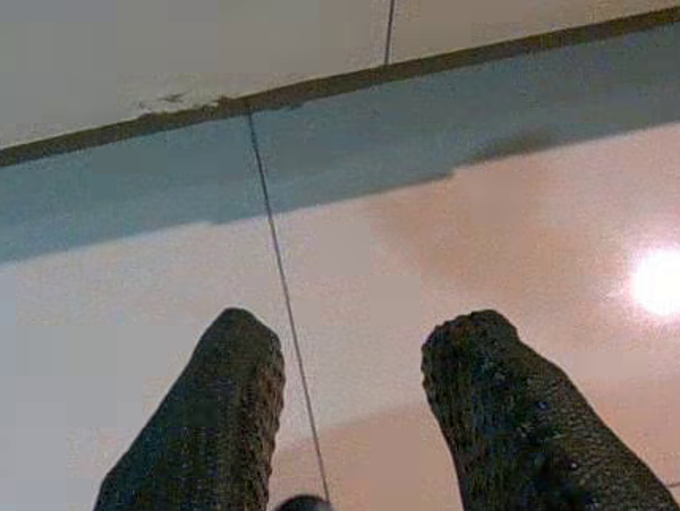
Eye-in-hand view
Query: Is the spot at pixel <196, 257> in excess of 40 inches from the lens?
A. No
B. Yes
Result: A
Query: Which is nearer to us in this shot, the spot at pixel <196, 461> or the spot at pixel <620, 282>?
A. the spot at pixel <620, 282>
B. the spot at pixel <196, 461>
Result: B
Query: How much is the distance from the spot at pixel <196, 461> to the spot at pixel <196, 257>?
A. 49.7 inches
B. 25.3 inches
C. 12.9 inches
Result: B
Query: camera to the spot at pixel <392, 189> distance pls
A. 14.5 inches
B. 27.9 inches
Result: B
Query: Where along the depth axis is the spot at pixel <260, 168>, counting from the camera?
A. 13.3 inches
B. 28.3 inches
Result: B
Query: Give me the depth of the spot at pixel <589, 228>.
A. 43.7 inches
B. 27.8 inches
C. 17.7 inches
Result: B
